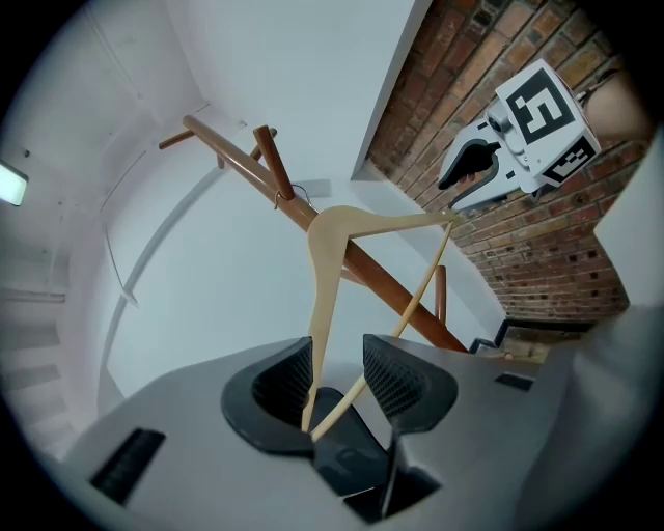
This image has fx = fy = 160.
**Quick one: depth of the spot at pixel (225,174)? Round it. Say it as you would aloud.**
Seventy-five centimetres.

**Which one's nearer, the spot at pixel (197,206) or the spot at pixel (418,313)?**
The spot at pixel (418,313).

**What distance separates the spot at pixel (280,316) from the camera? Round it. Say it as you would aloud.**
Seventy centimetres.

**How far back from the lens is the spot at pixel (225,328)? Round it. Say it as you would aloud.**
Sixty-five centimetres.

